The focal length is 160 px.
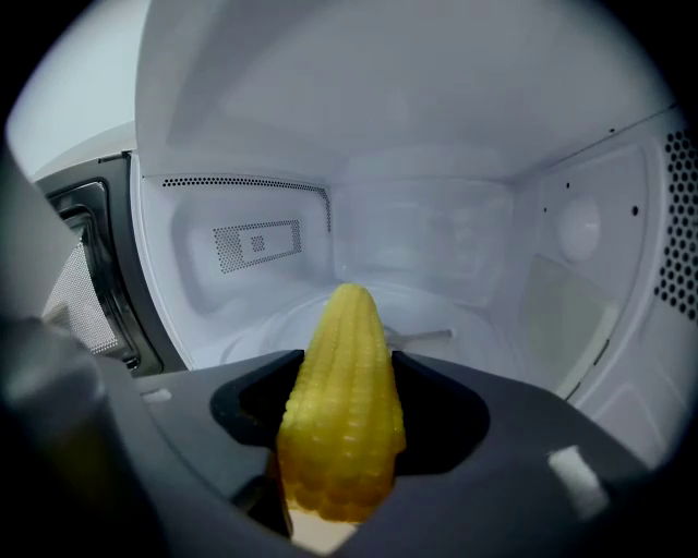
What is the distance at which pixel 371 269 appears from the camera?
1.004 ft

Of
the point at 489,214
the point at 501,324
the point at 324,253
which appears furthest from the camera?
the point at 324,253

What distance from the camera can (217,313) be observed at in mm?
158

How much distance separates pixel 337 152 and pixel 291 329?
22.9cm

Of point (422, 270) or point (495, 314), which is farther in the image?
point (422, 270)

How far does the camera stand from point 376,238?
290 mm

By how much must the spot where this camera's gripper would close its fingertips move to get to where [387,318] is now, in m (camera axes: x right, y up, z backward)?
(0.053, -0.001, -0.086)

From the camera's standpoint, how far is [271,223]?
0.751ft

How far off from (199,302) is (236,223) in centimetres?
10.5

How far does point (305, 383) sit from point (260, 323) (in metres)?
0.159

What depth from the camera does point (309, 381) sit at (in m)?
0.070

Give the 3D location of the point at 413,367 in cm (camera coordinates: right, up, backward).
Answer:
(2.9, -4.3, -6.6)

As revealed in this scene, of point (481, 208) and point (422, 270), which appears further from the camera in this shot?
point (422, 270)

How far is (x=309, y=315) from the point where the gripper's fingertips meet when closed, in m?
0.115

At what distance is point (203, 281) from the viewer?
0.146 meters

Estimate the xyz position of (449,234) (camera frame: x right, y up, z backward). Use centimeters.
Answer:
(14.4, 5.7, -21.3)

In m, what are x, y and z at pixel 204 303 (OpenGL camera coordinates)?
(-0.159, -0.032, -0.144)

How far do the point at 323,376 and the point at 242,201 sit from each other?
210 millimetres

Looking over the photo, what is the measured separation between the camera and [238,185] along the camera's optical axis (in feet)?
0.514

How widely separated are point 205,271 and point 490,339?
31.7 centimetres

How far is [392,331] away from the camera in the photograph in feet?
0.563

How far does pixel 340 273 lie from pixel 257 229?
0.172 metres

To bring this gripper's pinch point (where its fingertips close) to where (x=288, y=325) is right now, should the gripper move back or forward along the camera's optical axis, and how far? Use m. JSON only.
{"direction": "forward", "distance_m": 0.087}

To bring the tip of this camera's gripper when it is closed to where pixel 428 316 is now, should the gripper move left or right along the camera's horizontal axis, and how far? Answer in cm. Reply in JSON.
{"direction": "right", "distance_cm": 10.3}

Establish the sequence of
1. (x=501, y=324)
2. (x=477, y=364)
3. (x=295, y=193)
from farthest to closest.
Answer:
(x=295, y=193), (x=501, y=324), (x=477, y=364)

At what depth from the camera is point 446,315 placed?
0.184 m

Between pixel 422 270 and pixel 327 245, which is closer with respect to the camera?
pixel 422 270
